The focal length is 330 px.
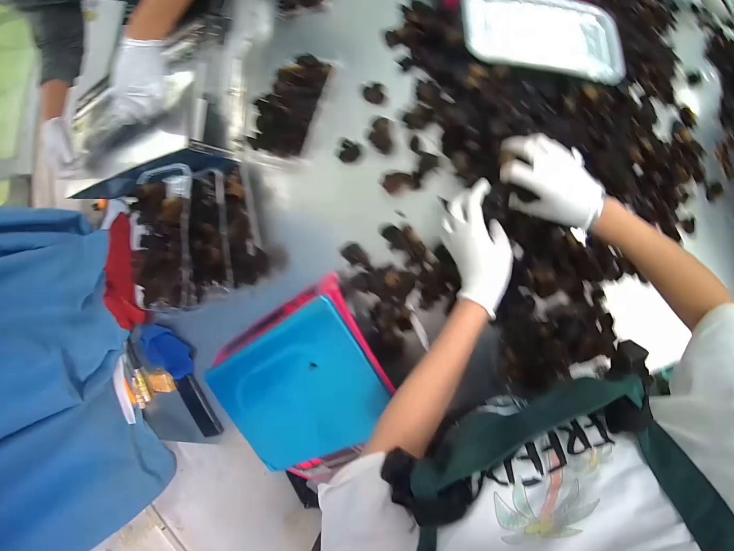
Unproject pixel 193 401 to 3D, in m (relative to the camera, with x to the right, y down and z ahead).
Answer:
(-0.421, 0.299, 0.674)

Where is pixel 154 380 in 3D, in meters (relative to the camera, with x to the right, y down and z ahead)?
(-0.540, 0.258, 0.678)

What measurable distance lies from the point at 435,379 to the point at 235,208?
425 mm

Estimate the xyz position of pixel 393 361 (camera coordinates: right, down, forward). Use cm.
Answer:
(4.3, 14.0, 52.6)

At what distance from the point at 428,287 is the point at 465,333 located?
6.37 inches

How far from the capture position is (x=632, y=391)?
18.8cm

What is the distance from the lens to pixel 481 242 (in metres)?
0.381

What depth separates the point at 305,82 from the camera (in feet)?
1.610

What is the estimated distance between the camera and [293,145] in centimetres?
51.5

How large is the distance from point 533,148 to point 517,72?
0.495ft

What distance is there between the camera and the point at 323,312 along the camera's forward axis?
0.444 meters

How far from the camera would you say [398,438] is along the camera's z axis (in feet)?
1.105

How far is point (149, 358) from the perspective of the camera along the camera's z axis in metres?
0.694

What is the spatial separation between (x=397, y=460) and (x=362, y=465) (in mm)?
54

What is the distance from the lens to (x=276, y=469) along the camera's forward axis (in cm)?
51.6

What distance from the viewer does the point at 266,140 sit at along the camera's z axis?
0.516m

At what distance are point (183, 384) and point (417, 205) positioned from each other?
657 millimetres
